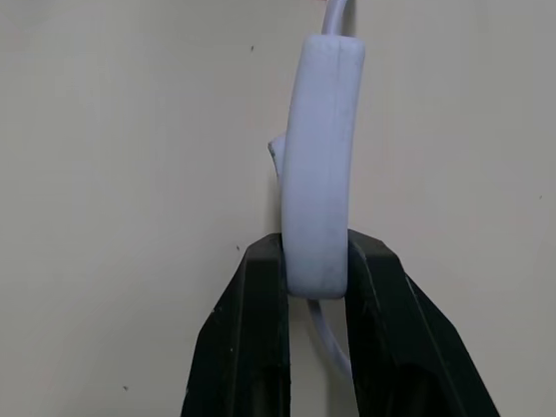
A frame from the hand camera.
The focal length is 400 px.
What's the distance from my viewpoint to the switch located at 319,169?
approx. 80 mm
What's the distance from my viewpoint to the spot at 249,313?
approx. 66 mm
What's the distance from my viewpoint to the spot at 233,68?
approx. 126 mm
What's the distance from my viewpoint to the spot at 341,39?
approx. 83 mm
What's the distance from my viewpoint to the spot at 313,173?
approx. 80 mm
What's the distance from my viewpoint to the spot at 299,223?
approx. 80 mm
